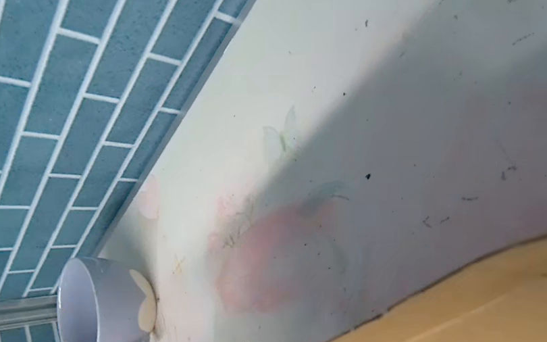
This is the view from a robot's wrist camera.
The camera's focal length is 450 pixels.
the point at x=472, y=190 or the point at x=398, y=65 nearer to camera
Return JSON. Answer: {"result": "point at x=472, y=190"}
